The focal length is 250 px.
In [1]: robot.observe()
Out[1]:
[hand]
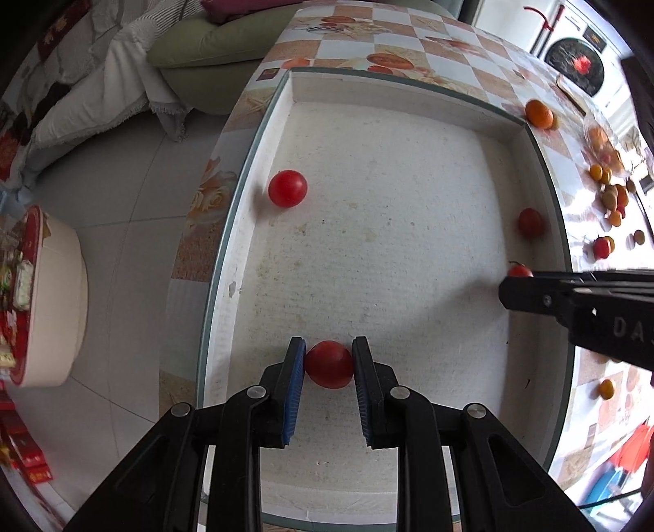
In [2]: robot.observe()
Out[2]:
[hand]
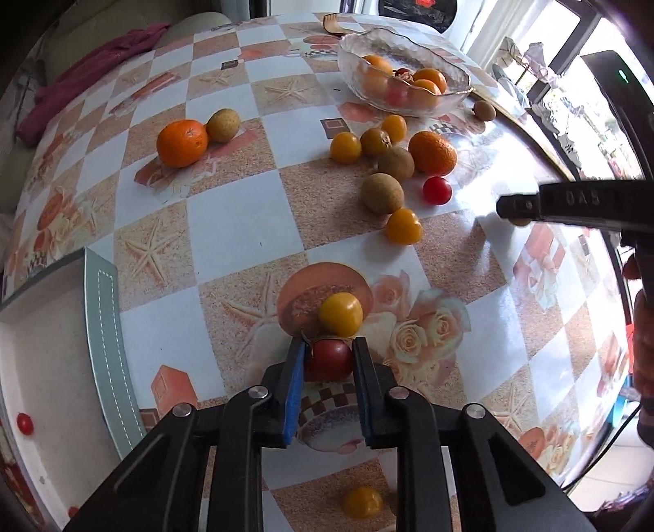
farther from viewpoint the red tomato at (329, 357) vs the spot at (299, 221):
spot at (299, 221)
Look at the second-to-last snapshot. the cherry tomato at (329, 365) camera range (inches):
4.4
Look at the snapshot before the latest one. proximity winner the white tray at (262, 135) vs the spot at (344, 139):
white tray at (262, 135)
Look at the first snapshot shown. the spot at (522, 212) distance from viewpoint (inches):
5.6
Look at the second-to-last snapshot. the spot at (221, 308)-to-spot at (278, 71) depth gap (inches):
3.0
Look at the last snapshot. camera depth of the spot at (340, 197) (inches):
6.1
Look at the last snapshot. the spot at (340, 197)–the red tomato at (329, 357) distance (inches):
3.9
